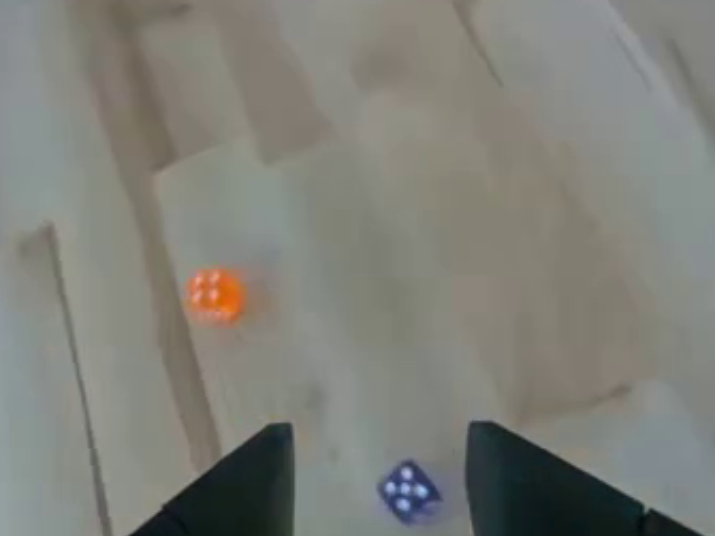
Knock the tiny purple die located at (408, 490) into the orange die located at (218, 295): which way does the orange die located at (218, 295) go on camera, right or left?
Left
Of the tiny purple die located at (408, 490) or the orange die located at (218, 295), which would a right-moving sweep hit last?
The tiny purple die
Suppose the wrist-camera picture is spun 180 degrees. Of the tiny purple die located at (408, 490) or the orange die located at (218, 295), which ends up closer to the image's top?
The tiny purple die
